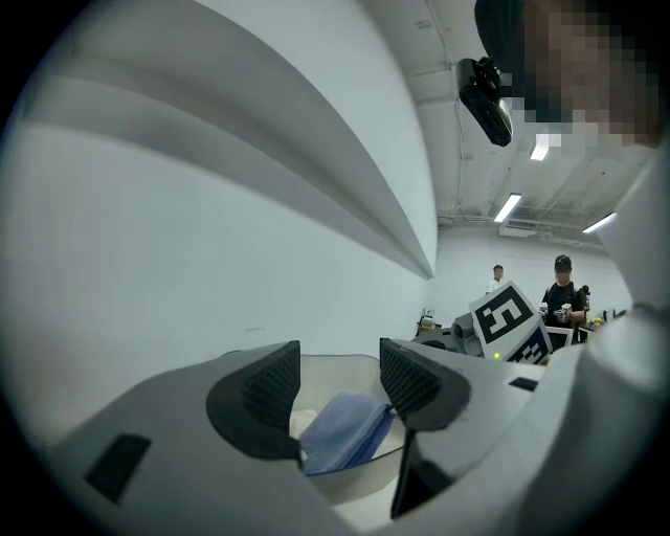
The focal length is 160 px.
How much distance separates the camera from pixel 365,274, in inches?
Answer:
28.4
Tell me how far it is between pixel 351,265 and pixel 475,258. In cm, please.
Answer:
457.8
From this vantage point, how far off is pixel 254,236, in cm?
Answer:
29.6
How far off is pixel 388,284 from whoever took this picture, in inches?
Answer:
40.1
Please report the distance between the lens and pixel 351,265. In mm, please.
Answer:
608
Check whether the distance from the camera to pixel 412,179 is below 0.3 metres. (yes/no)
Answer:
No
